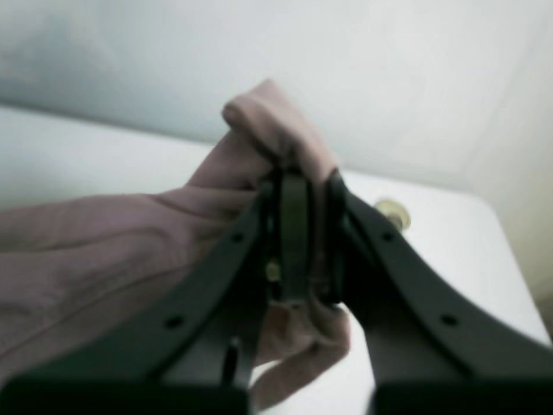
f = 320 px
* **depth to the point at (515, 295):** 465 mm
* **the point at (294, 209)-the point at (512, 28) closer to camera:** the point at (294, 209)
* **the point at (192, 52) depth value:** 453 mm
* **the point at (42, 171) camera depth:** 434 mm
